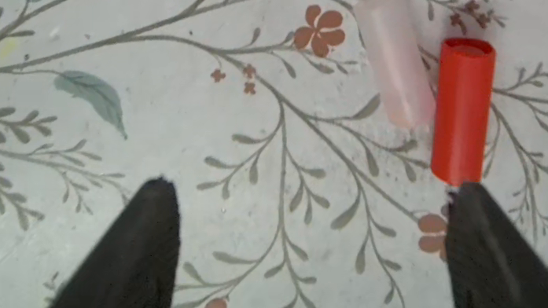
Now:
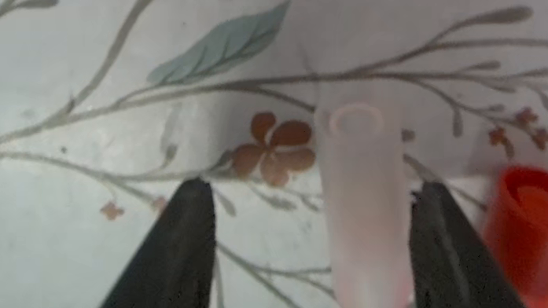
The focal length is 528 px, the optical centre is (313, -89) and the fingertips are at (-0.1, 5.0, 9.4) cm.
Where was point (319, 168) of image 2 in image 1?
[347, 42]
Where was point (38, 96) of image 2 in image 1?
out of view
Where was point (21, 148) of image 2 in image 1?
[165, 32]
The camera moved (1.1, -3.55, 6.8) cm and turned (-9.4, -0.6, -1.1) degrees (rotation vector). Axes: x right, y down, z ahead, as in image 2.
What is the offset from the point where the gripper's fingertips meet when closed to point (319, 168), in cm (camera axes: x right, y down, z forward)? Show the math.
In image 1: (347, 42)
Lens distortion: small
With the camera's turn undone = (347, 42) rotated by (9.4, 0.6, 1.1) degrees = (350, -46)
Disparity in y = -46 - 168 = -214 px
Pixels from centre = -46 - (-89) = 43 px
Depth = (focal length · move down - pixels from centre · move ahead) / disparity = (528 · (-3.55) - 43 · 6.8) / (-214) = (-1874.4 - 292.4) / (-214) = -2166.8 / (-214) = 10.1 cm
Right of the camera ≈ 0.1 cm
Down from the camera ≈ 4.6 cm
Offset = (right, down, depth) - fingertips = (0.1, 4.6, 10.1) - (-0.1, 5.0, 9.4) = (0.2, -0.4, 0.7) cm
Between the fingers? maybe
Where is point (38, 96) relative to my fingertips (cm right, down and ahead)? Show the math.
In image 1: out of view, so can't triangulate
Depth by eye ≈ 9.9 cm
Right of the camera ≈ -5.2 cm
Down from the camera ≈ 3.3 cm
Offset = (right, down, depth) - fingertips = (-5.2, 3.3, 9.9) - (-0.1, 5.0, 9.4) = (-5.1, -1.7, 0.5) cm
Between the fingers? no
